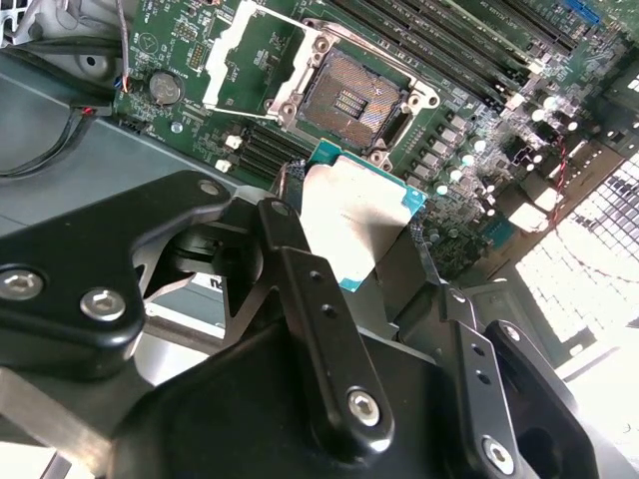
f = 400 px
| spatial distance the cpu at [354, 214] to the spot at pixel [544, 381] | 80 mm. |
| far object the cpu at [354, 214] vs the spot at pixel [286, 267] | The cpu at [354, 214]. |
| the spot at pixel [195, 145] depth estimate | 288 mm. |
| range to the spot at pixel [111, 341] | 58 mm. |
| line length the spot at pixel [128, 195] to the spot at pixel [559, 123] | 285 mm. |
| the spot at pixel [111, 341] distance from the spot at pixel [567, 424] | 97 mm. |
